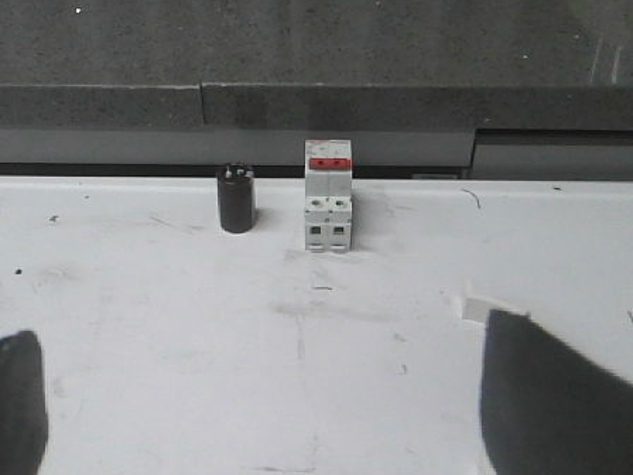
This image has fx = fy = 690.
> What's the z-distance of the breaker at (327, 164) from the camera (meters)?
about 0.52 meters
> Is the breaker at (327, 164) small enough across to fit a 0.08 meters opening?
yes
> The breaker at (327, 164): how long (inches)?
about 3 inches
